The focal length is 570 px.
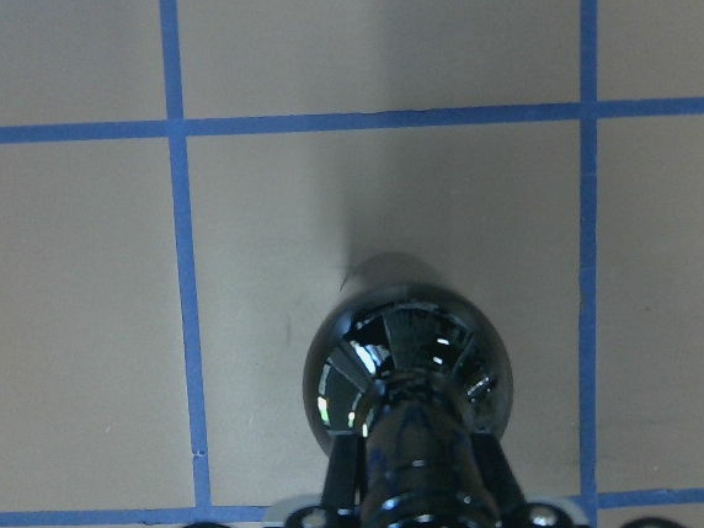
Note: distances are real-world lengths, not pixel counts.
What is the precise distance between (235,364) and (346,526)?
244mm

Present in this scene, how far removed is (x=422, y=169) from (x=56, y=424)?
27.4cm

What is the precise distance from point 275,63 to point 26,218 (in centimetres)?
17.4

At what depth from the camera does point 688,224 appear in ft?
1.084

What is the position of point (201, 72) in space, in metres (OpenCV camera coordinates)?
(-0.087, -0.110, 0.330)

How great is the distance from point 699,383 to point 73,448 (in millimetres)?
389

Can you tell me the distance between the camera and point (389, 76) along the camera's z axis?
327 mm

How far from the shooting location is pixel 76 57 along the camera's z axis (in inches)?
13.05

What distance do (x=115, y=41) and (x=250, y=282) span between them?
15.8 cm

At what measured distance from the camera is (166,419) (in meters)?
0.355

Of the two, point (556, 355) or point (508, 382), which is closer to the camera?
point (508, 382)

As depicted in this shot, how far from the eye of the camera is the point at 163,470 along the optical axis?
1.178 ft

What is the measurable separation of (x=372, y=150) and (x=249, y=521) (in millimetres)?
243

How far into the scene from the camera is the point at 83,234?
34.3 cm

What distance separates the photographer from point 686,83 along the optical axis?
321 mm

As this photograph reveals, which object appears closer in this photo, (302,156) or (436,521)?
(436,521)

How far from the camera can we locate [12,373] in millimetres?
355

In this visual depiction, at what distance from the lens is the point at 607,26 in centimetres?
31.9

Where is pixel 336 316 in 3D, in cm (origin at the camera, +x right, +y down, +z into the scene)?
(-0.6, 2.1, 22.1)

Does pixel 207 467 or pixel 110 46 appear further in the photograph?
pixel 207 467

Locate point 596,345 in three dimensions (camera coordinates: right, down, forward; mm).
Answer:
(148, 49, 341)

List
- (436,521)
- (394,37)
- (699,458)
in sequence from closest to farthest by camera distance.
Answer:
(436,521)
(394,37)
(699,458)

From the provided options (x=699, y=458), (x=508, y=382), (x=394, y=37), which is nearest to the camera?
(x=508, y=382)
